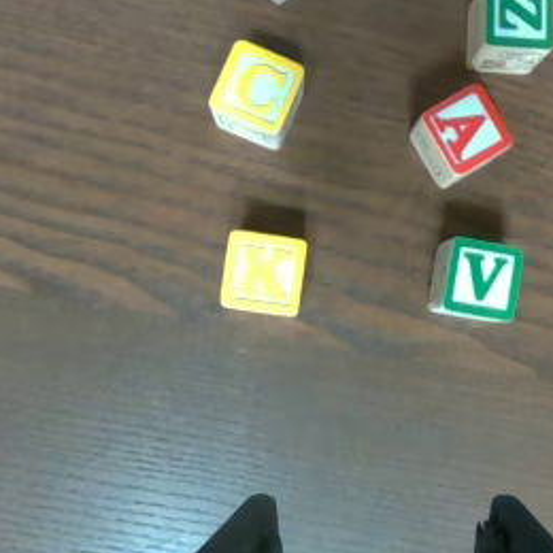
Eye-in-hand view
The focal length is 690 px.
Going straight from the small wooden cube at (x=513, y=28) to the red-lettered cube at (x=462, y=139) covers 52 millimetres.
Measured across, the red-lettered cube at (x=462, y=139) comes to 36 millimetres.
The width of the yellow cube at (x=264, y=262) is 28 millimetres.
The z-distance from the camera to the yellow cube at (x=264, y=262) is 267 millimetres.
